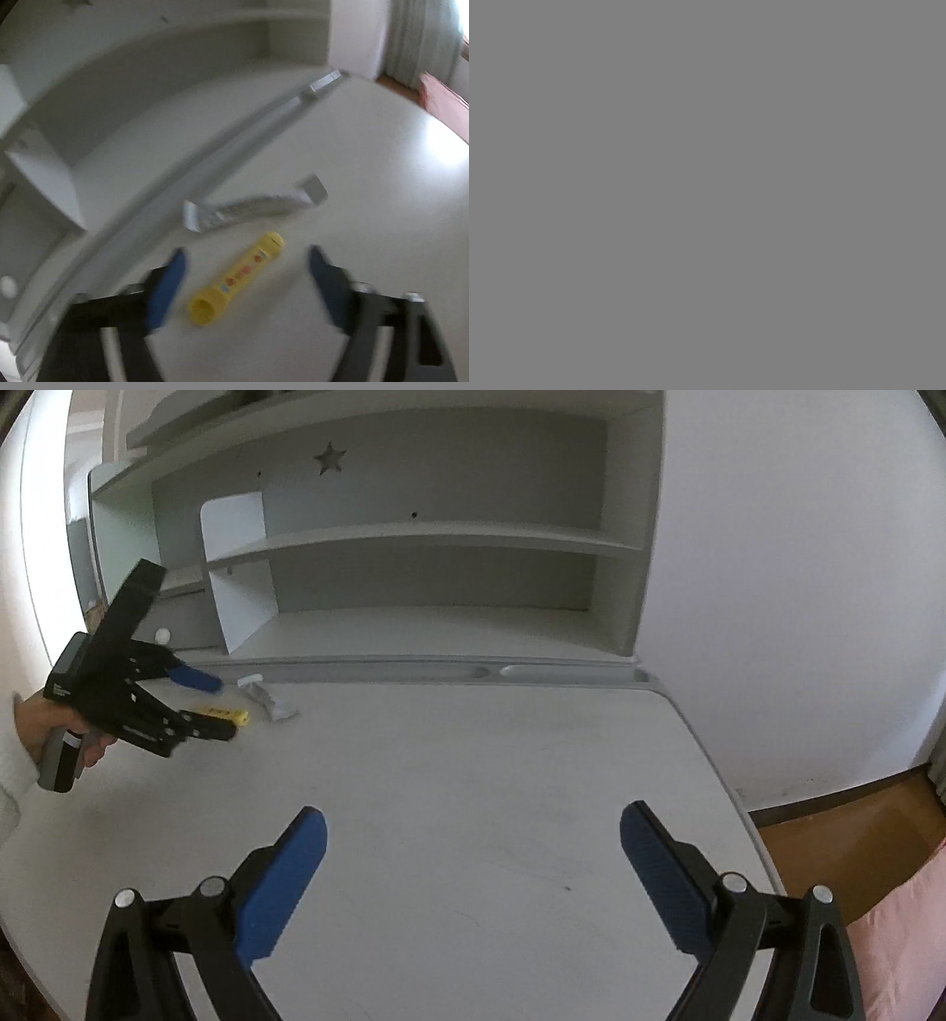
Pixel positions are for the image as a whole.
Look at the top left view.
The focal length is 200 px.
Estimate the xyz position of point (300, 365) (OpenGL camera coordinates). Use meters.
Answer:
(0.039, -0.108, -0.084)

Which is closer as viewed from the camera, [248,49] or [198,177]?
[198,177]

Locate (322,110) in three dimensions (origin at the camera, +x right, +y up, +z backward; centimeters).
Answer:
(11.4, 10.7, -23.1)

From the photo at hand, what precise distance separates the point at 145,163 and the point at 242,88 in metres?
0.186

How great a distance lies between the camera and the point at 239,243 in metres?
0.140

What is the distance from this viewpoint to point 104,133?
24.4 centimetres

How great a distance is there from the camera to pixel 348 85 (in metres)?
0.278

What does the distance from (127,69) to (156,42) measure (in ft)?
0.195

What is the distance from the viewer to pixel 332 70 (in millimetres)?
318

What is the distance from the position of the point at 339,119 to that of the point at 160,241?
241 millimetres

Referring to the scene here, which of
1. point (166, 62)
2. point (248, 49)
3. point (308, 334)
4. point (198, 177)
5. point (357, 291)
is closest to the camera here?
point (357, 291)

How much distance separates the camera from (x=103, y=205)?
172mm

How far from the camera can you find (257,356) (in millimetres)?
92

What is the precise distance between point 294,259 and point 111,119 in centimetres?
29.3

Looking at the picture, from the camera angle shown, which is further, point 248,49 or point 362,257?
point 248,49

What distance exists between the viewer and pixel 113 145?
9.18 inches

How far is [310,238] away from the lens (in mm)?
135

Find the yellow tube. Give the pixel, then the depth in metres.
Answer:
(237,277), 0.117 metres
